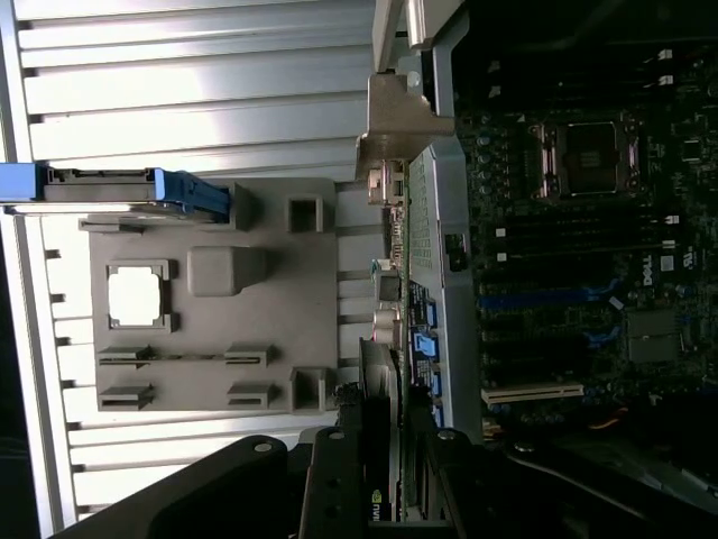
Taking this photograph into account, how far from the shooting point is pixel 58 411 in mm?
405

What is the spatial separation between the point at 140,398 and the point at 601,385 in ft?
1.327

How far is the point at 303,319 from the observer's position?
39.6 centimetres

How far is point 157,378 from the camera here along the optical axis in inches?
15.61

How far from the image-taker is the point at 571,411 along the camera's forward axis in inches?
15.15

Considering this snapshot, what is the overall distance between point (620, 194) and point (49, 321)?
0.520 m

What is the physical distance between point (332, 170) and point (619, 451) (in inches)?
13.05

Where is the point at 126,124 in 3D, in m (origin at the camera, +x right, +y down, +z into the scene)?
(-0.206, -0.134, 0.390)

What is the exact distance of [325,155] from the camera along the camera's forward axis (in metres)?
0.392

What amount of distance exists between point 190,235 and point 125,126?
114mm

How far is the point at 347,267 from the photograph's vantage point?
1.310ft

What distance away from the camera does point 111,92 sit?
1.272ft

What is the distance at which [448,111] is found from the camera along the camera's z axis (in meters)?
0.241

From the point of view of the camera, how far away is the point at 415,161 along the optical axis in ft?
0.928

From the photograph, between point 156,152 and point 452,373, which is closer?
point 452,373

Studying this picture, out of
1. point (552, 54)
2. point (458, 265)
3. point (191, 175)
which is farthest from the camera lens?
point (552, 54)

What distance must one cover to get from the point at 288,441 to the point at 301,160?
25.7cm

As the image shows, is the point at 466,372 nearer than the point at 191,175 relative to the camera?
Yes

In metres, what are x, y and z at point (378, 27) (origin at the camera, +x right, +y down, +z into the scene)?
(0.014, -0.163, 0.289)

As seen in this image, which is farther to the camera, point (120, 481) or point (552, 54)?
point (120, 481)

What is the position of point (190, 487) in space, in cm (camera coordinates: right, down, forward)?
(-3.2, 4.1, 8.5)

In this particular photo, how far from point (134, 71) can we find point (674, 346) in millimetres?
537

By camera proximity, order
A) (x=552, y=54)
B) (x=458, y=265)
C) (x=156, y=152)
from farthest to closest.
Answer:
(x=156, y=152) → (x=552, y=54) → (x=458, y=265)
